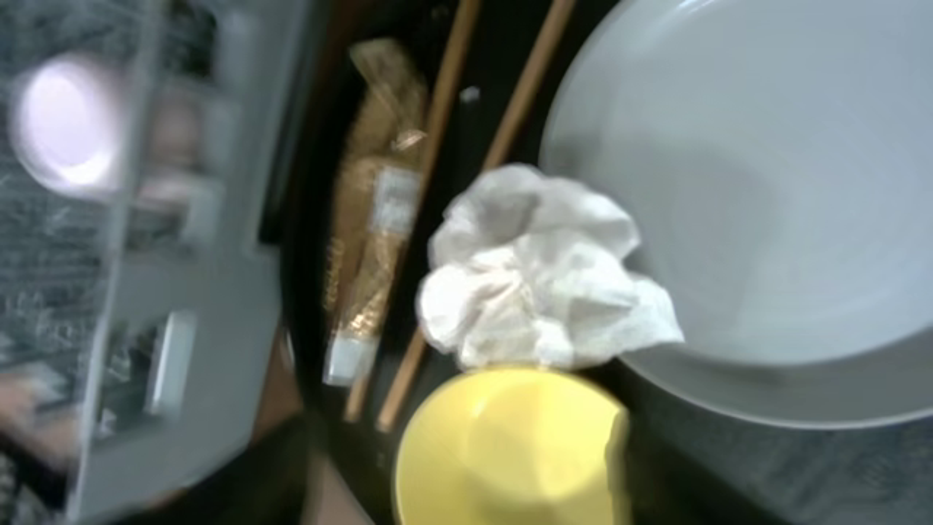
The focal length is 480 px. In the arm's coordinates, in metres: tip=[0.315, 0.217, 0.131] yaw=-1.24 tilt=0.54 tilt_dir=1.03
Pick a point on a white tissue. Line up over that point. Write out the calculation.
White tissue: pixel (532, 298)
Going straight down, the gripper lands at: (548, 348)
Offset right in the picture ~ -0.006 m
Offset up in the picture ~ 0.019 m
Picture right, in the arm's axes = (cos(yaw), sin(yaw)) = (cos(-1.24), sin(-1.24)) = (0.325, -0.946)
Picture up, in the arm's axes = (-sin(yaw), cos(yaw)) = (0.946, 0.325)
Move = offset right * picture right + offset up * picture up = -0.006 * (0.325, -0.946) + 0.019 * (0.946, 0.325) = (0.016, 0.012) m
Goal = tip + move = (0.315, 0.217) + (0.016, 0.012) = (0.331, 0.229) m
Distance to move = sqrt(0.016**2 + 0.012**2) = 0.02000 m
Lined up already (within 0.02 m)? 0.02000 >= 0.02, so no
